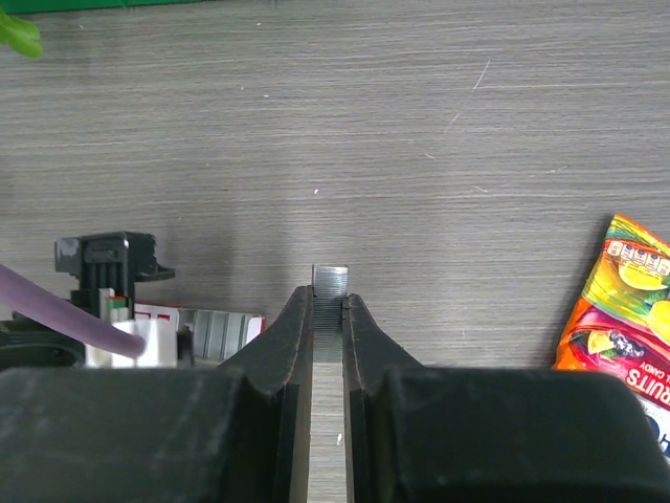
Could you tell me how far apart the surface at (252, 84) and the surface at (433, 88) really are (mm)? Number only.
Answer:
150
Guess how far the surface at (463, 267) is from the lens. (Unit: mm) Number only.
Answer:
323
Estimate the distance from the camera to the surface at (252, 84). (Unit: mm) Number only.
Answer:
341
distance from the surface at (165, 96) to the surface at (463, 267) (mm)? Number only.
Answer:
283
